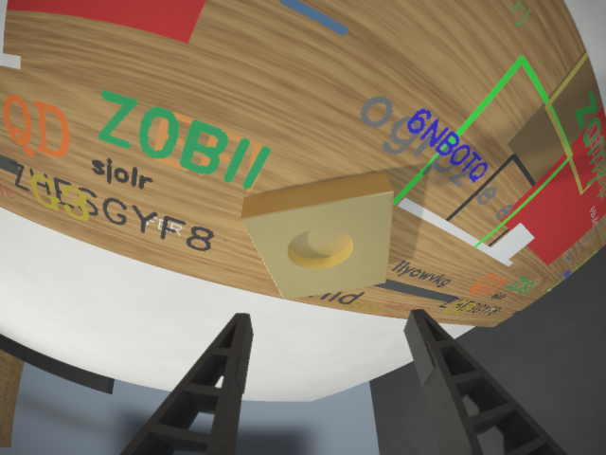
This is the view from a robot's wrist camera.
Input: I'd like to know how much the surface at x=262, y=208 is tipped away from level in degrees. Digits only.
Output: 90
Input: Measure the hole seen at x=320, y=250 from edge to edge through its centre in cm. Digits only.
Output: 3.0
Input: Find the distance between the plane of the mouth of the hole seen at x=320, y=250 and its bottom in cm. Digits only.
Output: 0.7
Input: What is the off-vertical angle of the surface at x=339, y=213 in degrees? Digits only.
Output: 90
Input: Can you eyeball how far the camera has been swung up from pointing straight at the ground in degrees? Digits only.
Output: 47
